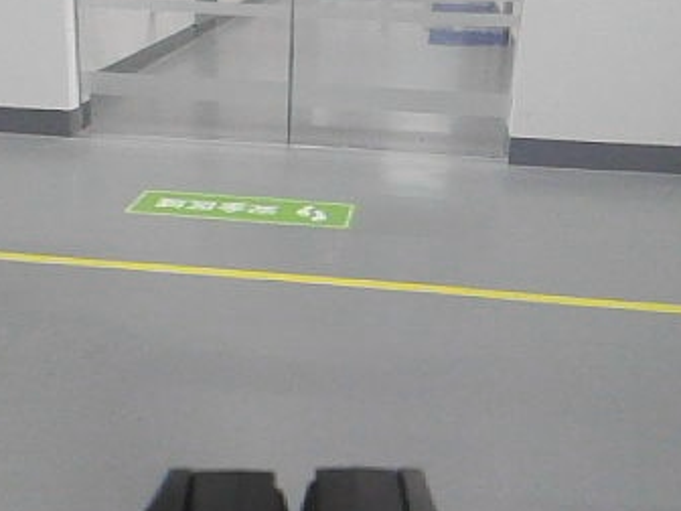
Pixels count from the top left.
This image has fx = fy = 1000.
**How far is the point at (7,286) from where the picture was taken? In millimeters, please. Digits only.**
2626

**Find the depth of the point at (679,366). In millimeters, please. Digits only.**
2381

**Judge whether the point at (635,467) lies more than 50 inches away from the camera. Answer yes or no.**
yes

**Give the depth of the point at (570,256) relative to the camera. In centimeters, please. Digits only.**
306.5

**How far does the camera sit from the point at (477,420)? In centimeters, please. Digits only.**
207.7

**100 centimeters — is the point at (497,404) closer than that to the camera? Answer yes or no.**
no

